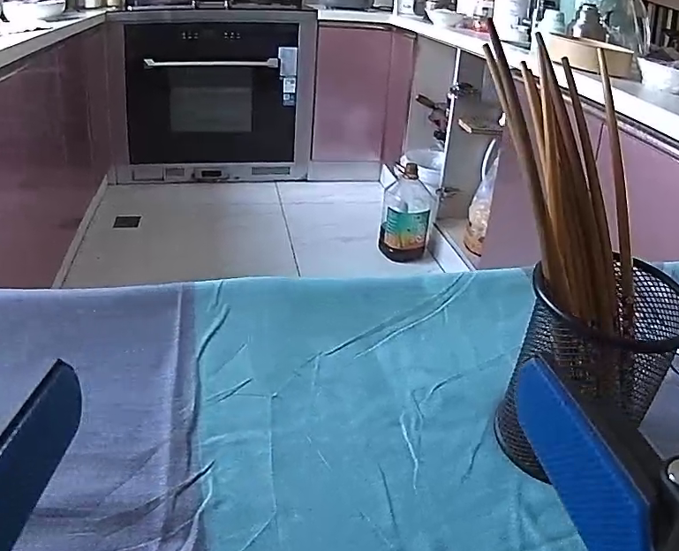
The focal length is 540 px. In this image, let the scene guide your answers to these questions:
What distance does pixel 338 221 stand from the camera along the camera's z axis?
2.235 metres

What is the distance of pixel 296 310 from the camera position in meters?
0.373

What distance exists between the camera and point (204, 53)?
218.5cm

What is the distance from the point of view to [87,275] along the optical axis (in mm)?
1716

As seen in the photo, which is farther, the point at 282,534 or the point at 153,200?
the point at 153,200

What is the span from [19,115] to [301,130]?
1.503 meters

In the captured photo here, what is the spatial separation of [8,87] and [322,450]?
1.215 m

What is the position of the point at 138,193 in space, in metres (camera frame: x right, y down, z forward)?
(-0.906, -0.357, 2.317)

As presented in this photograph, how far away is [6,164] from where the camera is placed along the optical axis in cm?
107.6

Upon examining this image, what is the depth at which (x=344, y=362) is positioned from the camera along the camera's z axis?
336 millimetres

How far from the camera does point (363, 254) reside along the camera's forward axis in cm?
202.0

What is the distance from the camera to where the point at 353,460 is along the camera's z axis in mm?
270

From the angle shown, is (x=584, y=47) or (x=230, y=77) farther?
(x=230, y=77)

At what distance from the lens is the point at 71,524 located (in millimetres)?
210

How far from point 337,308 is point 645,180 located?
822 mm

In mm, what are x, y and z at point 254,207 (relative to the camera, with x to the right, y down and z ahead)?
(-361, -291, 2293)

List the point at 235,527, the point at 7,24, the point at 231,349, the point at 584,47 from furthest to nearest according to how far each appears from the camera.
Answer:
1. the point at 7,24
2. the point at 584,47
3. the point at 231,349
4. the point at 235,527

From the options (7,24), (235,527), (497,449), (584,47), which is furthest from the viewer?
(7,24)

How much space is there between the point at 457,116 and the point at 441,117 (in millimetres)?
115

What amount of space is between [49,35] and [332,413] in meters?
1.555

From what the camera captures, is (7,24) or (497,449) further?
(7,24)

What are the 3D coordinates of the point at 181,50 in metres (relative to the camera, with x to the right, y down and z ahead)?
(-0.685, -0.971, 2.154)

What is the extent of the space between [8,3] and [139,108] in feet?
2.560
